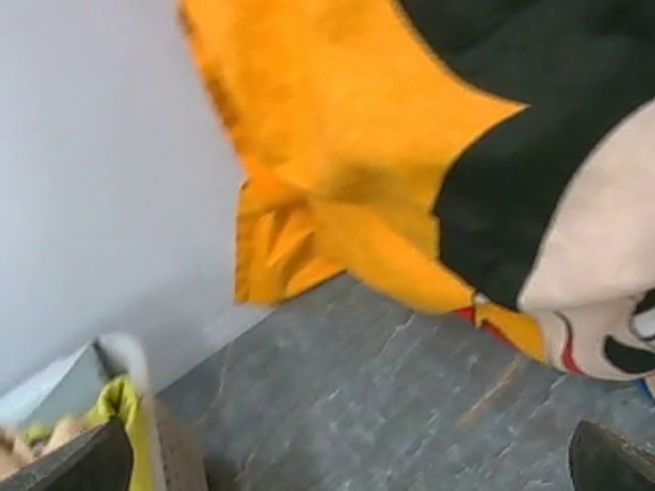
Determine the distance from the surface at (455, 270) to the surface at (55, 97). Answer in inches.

Estimated: 10.3 in.

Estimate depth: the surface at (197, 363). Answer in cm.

Looks like 60.2 cm.

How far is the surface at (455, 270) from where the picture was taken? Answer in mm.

Approximately 349 mm.

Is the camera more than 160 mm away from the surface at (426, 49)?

Yes

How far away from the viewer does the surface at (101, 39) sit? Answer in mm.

About 455 mm from the camera.

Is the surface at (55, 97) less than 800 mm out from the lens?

Yes

